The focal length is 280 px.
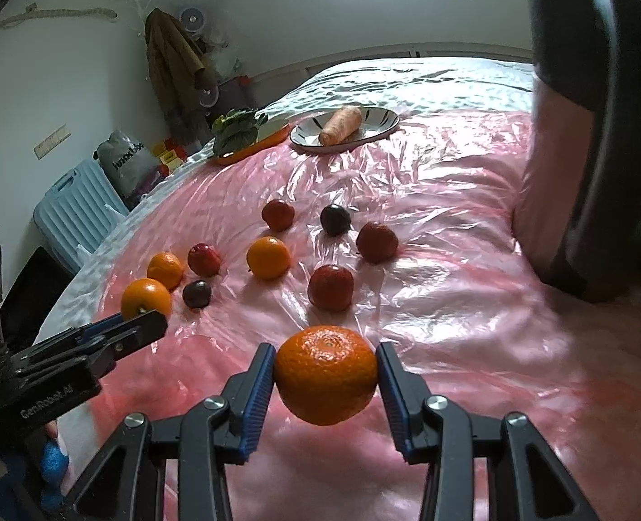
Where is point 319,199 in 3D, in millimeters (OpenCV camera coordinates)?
(-1, -66, 299)

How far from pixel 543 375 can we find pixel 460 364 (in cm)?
5.6

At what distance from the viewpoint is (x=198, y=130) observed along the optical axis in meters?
1.74

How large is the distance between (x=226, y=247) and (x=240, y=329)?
121 mm

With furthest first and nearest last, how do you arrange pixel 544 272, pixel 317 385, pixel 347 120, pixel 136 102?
1. pixel 136 102
2. pixel 347 120
3. pixel 544 272
4. pixel 317 385

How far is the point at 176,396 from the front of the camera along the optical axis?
15.8cm

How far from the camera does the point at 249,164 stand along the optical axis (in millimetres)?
410

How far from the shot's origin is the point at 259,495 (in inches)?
3.96

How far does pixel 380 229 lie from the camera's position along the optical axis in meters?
0.21

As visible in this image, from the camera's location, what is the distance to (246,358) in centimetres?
17.8

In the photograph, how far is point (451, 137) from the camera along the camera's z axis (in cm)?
32.3

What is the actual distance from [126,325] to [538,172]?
301 millimetres

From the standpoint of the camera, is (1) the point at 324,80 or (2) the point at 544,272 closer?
(2) the point at 544,272

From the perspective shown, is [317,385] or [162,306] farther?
[162,306]

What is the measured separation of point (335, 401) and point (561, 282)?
0.630ft

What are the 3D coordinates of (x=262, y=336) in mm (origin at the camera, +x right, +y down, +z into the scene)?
(-42, 54, 191)

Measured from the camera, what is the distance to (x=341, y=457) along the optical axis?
0.364 ft

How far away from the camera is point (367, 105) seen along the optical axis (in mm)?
530

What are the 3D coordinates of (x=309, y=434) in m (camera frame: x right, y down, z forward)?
(-0.006, 0.089, 0.124)

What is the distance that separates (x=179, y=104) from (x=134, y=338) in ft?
6.21

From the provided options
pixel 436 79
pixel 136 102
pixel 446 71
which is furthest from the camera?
pixel 136 102

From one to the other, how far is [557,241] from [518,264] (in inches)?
1.63

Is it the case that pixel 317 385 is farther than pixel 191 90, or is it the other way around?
pixel 191 90
